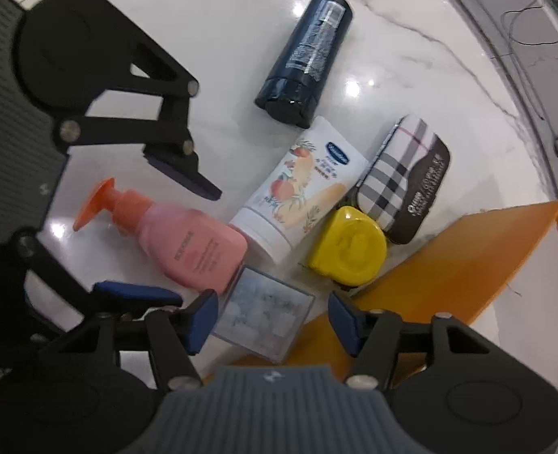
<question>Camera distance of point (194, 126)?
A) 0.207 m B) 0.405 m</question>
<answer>A</answer>
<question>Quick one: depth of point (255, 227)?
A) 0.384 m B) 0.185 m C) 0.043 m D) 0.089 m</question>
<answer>B</answer>
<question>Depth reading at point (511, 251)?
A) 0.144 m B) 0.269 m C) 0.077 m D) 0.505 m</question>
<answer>A</answer>
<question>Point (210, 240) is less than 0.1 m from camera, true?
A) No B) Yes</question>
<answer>A</answer>
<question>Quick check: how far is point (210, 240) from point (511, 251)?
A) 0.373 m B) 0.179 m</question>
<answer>B</answer>
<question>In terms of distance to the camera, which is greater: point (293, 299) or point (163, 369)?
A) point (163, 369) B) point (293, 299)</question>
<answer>B</answer>
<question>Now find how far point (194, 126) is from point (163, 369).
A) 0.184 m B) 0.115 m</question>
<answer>A</answer>
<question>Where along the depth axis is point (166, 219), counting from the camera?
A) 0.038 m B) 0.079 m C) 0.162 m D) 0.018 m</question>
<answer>C</answer>
